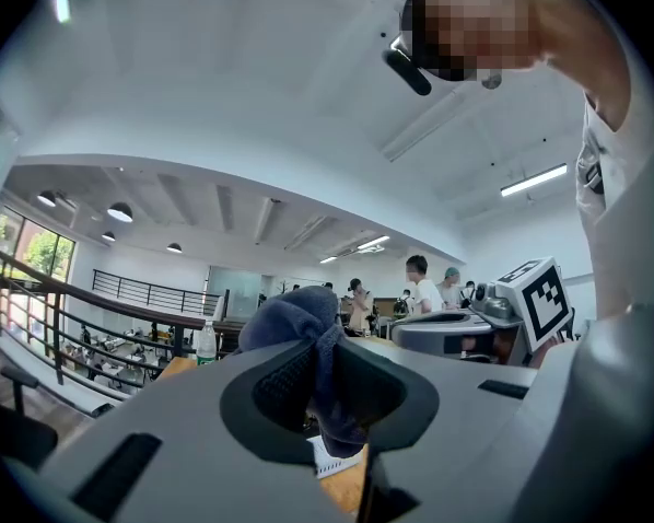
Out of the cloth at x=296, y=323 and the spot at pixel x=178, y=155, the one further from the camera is the spot at pixel x=178, y=155.
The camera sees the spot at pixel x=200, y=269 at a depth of 481 cm.
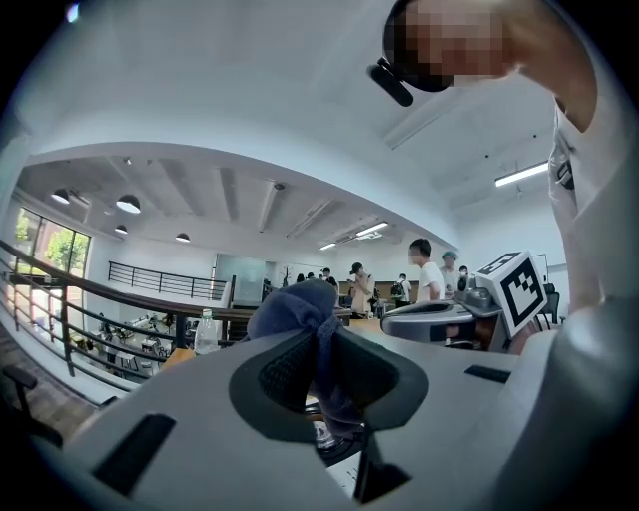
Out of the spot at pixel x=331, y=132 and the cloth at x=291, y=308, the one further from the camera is the spot at pixel x=331, y=132.
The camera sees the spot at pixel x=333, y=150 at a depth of 146 cm.
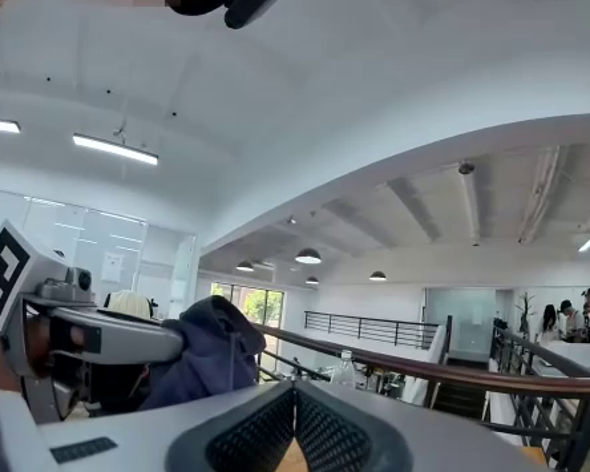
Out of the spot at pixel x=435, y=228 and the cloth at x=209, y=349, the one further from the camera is the spot at pixel x=435, y=228.
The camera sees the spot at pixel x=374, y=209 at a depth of 426 cm.
